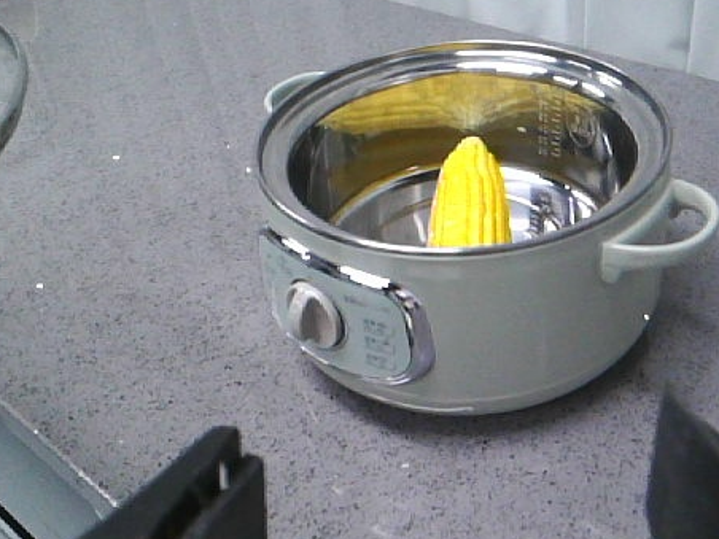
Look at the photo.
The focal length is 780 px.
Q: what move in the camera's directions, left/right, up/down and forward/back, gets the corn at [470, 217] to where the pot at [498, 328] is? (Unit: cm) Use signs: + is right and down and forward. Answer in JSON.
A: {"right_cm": 1.1, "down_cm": 6.0, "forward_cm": -6.8}
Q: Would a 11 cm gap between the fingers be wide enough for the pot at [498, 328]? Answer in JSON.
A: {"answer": false}
